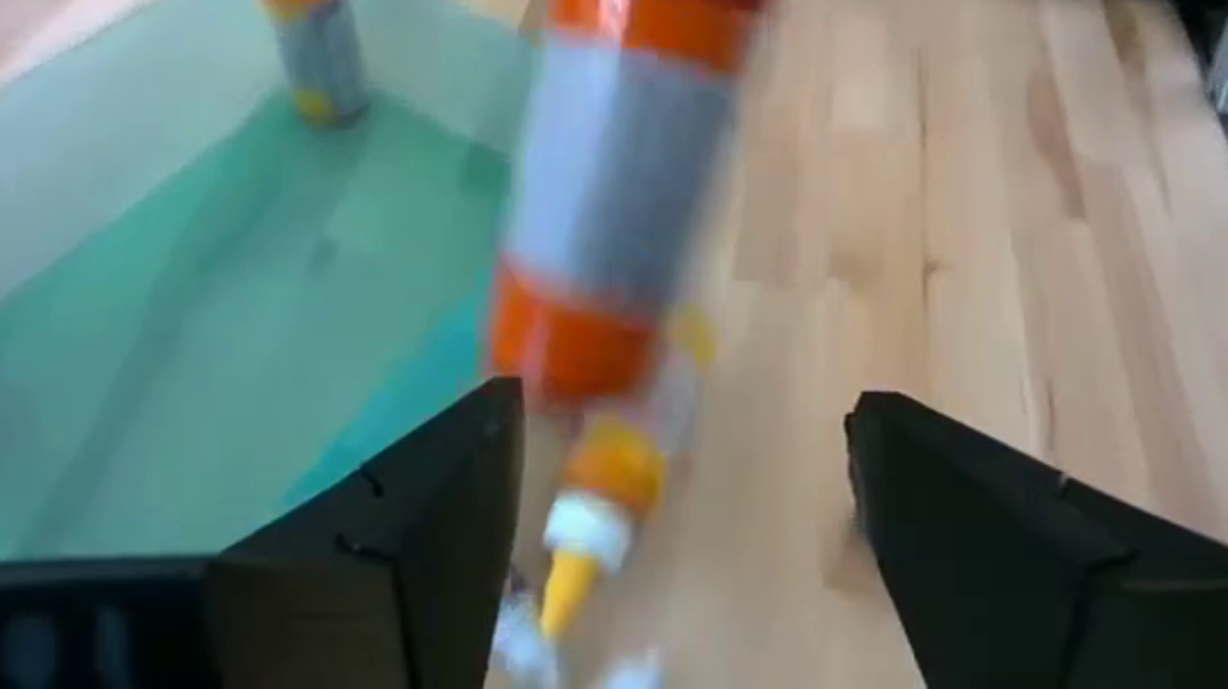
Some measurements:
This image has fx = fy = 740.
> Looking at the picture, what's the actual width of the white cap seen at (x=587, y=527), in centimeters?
My estimate is 1.9 cm.
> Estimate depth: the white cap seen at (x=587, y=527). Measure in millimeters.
Maybe 232 mm.
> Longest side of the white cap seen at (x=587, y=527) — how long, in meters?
About 0.027 m.
